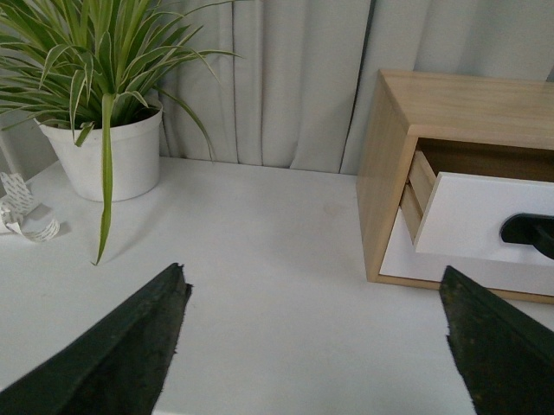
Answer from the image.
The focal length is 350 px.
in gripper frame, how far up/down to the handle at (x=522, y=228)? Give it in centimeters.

8.2 cm down

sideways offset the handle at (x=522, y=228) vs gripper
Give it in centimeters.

18.8 cm right

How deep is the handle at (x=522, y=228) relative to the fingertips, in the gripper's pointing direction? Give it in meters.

0.153 m

